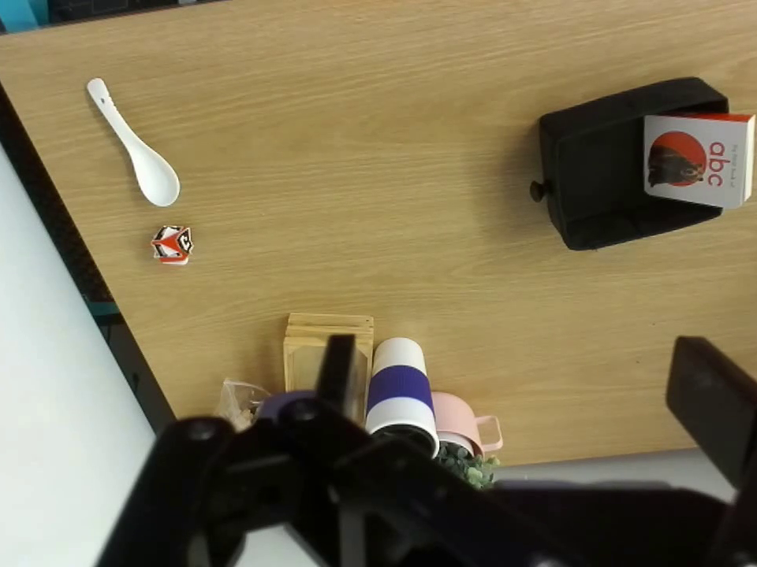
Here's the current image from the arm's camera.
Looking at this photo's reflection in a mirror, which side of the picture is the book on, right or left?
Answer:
left
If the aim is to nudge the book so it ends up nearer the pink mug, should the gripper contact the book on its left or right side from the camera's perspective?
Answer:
right
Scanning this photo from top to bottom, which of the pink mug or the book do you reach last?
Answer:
the pink mug
